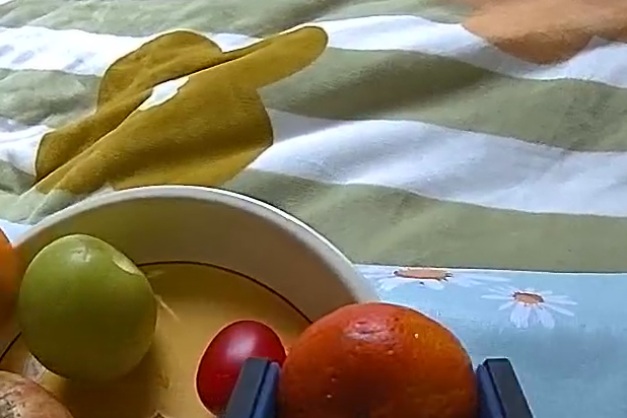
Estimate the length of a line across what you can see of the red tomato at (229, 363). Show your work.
Real span: about 3.2 cm
Endpoints: (198, 391), (271, 329)
Span in the image = sqrt((271 - 198)^2 + (391 - 329)^2) = 96 px
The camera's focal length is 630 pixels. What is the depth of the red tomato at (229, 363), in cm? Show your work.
Distance from the camera = focal length * real span / span in the image = 630 * 3.2 / 96 = 21.0 cm
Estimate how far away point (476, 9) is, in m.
0.586
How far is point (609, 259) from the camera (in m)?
0.437
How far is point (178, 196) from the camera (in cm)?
22.8
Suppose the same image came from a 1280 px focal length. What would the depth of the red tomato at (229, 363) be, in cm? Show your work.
Distance from the camera = focal length * real span / span in the image = 1280 * 3.2 / 96 = 42.7 cm
